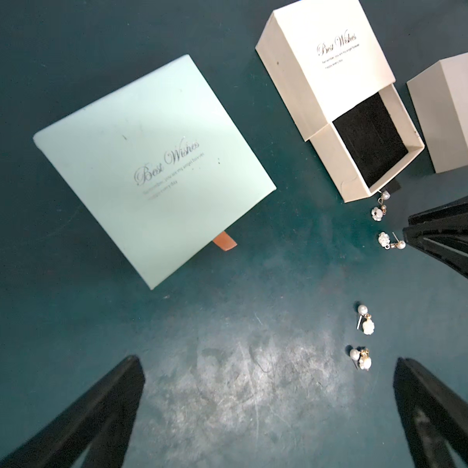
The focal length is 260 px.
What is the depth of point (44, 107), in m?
0.15
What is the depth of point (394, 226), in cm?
24.4
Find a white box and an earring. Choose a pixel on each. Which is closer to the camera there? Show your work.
White box: pixel (318, 49), depth ≈ 18.3 cm
Earring: pixel (378, 210), depth ≈ 23.3 cm
Compare the depths: 18.3 < 23.3
Closer to the camera: white box
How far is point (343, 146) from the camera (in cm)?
18.9
